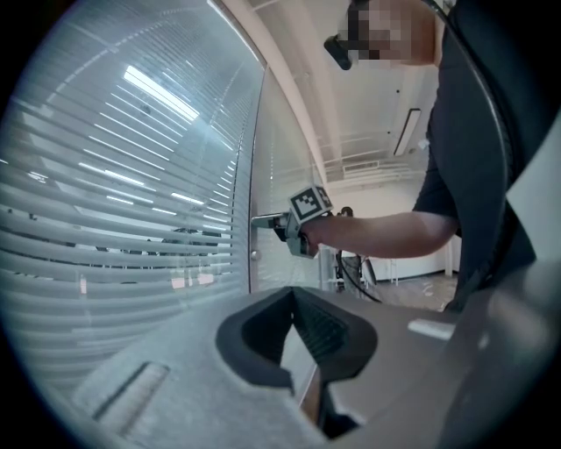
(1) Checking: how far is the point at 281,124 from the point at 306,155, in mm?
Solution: 614mm
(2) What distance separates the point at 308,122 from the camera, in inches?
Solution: 73.6in
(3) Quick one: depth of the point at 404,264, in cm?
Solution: 252.3cm
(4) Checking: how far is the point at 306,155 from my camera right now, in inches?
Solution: 51.1in
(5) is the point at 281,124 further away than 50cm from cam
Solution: yes
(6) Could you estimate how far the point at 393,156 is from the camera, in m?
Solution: 2.594m
